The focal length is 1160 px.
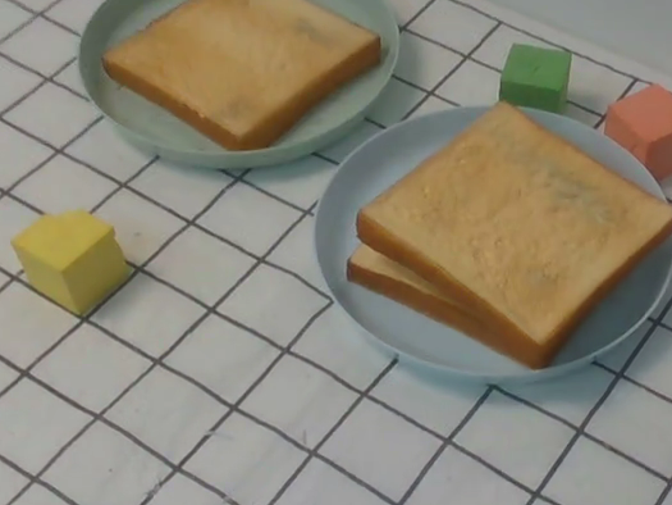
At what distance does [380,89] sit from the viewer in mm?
690

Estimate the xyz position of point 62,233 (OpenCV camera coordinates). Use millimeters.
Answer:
(-135, -8, 595)

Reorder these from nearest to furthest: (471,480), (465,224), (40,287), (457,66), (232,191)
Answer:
(471,480), (465,224), (40,287), (232,191), (457,66)

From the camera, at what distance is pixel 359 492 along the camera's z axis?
20.63 inches

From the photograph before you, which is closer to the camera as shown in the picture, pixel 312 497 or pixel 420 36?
pixel 312 497

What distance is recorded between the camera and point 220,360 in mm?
581

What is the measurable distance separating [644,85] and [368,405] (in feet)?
0.942

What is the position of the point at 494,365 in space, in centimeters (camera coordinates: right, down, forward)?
(7.7, 5.5, 56.1)

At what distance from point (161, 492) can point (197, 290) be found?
4.79 inches

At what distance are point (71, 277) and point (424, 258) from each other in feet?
0.572

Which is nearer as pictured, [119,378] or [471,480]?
[471,480]

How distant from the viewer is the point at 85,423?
0.561m

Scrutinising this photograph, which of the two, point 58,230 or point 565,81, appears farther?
point 565,81

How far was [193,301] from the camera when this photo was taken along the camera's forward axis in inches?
23.96

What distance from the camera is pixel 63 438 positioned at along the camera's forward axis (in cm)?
55.6

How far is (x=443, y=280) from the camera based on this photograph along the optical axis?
55.5cm

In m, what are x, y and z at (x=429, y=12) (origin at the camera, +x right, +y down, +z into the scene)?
(0.061, -0.155, 0.763)

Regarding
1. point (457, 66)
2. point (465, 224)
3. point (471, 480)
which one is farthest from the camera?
point (457, 66)

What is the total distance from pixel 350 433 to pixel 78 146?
258 millimetres

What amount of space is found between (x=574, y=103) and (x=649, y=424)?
234 millimetres

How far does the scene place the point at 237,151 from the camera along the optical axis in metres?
0.666

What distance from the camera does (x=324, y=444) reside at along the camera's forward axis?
0.543 meters

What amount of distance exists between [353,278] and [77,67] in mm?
231
